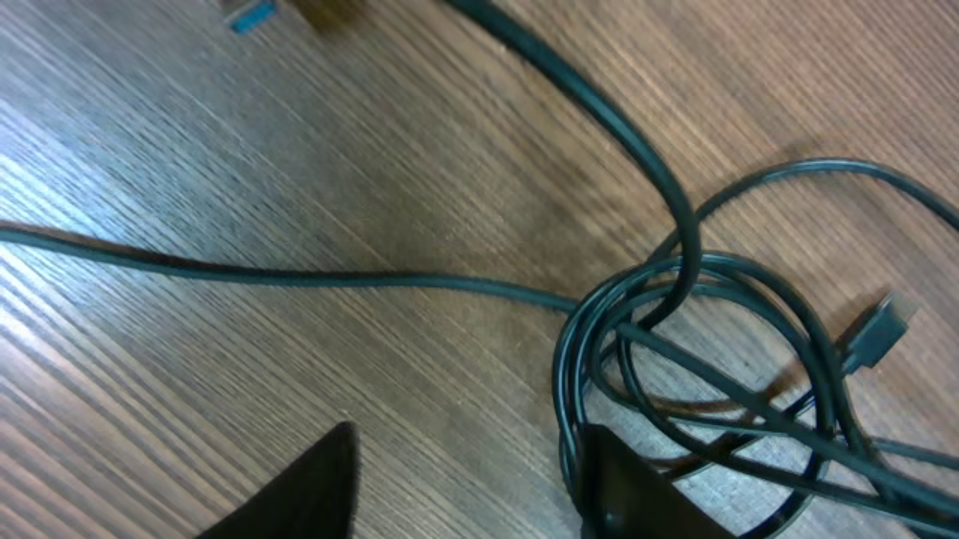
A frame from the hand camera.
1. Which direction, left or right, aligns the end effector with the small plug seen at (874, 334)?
The answer is right.
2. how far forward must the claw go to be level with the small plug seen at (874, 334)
About 1.8 inches, forward only.
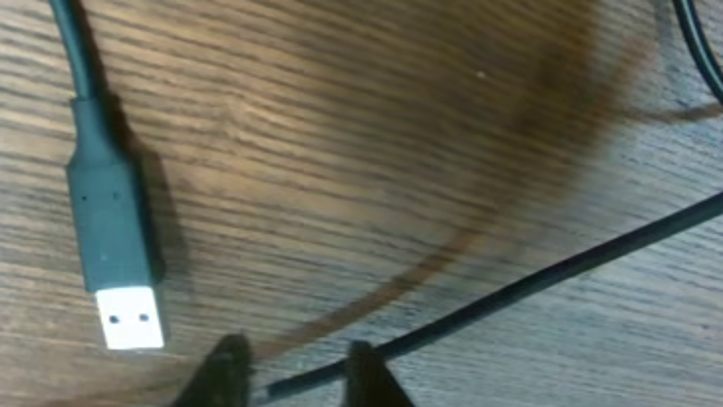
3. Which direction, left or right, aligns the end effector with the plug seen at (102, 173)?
The answer is left.
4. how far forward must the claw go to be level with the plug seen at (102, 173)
About 1.3 inches, forward only.
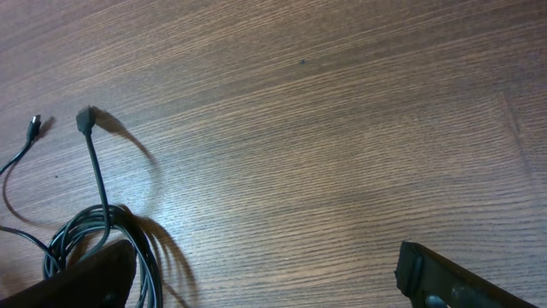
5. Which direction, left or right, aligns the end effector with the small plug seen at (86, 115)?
The answer is left.
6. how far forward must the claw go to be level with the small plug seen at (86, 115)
About 6.9 inches, forward only.
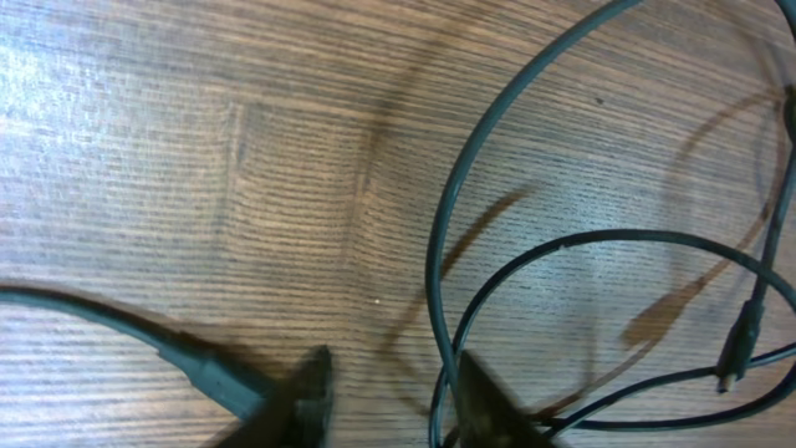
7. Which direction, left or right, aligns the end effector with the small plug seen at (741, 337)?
The answer is right.
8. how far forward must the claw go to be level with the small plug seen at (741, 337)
About 2.1 inches, forward only.
